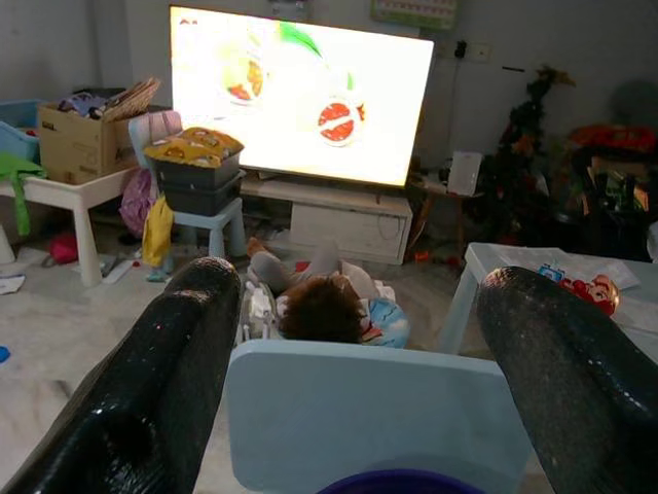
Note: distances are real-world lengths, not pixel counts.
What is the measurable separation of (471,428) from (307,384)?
0.639ft

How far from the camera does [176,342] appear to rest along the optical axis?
6.6 centimetres

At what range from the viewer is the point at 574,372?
70 mm

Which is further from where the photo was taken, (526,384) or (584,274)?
(584,274)

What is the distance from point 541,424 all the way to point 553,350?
0.043 ft

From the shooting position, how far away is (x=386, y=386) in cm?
46.6

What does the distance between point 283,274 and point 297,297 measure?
27.4 cm

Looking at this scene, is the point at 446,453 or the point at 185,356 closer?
the point at 185,356

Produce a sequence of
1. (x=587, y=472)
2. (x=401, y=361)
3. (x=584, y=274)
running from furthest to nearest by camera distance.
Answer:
1. (x=584, y=274)
2. (x=401, y=361)
3. (x=587, y=472)

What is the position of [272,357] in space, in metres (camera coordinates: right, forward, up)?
(-0.064, 0.458, -0.123)

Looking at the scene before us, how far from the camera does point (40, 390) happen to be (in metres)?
1.14

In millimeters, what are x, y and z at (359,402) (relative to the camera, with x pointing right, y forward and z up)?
(31, 471, -178)

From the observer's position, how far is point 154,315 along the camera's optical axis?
0.07m

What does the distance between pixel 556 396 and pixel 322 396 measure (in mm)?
426

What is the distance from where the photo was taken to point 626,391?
61mm

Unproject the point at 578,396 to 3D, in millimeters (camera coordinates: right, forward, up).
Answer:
(40, 68, -25)

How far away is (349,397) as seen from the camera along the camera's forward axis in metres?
0.47

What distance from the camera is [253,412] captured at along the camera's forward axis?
0.48 m

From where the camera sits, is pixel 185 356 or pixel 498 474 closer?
pixel 185 356

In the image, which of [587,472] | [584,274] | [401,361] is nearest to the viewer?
[587,472]

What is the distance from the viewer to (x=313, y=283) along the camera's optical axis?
1.01 metres

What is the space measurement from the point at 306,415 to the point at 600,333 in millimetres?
450

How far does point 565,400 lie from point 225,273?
0.226 feet
